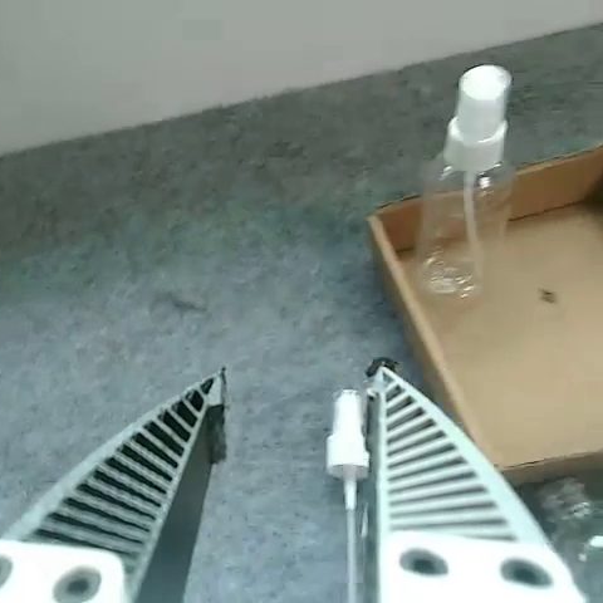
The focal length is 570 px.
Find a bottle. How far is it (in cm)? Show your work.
Location: (466, 181)
Edges: (423, 176), (511, 186)
Span in pixels = sqrt((511 - 423)^2 + (186 - 176)^2) = 89 px
Physical span: about 3.9 cm
Depth = focal length * physical span / span in pixels = 570 * 3.9 / 89 = 25.0 cm
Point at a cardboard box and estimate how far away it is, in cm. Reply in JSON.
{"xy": [537, 367], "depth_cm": 29.5}
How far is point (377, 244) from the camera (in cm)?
31.1
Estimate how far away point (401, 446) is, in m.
0.102
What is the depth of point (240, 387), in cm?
32.2
